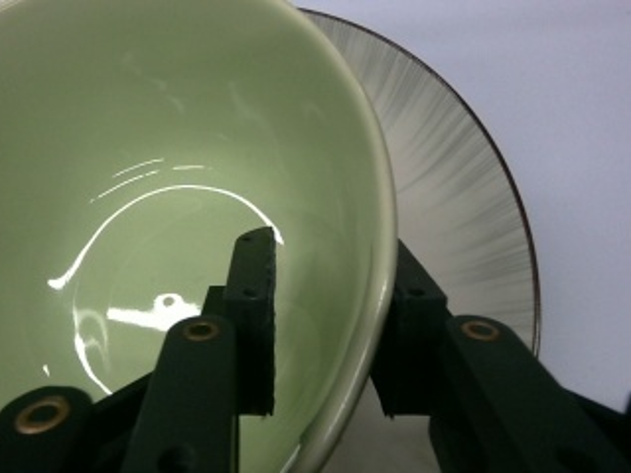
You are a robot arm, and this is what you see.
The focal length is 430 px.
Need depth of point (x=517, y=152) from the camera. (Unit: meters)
0.140 m

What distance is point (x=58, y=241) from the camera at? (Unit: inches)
4.3 in

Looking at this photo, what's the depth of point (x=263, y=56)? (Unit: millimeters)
83 mm

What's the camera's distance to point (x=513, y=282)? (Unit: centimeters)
10.5 cm

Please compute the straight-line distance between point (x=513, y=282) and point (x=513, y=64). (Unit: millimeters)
86 mm

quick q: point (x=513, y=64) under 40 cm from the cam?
Yes

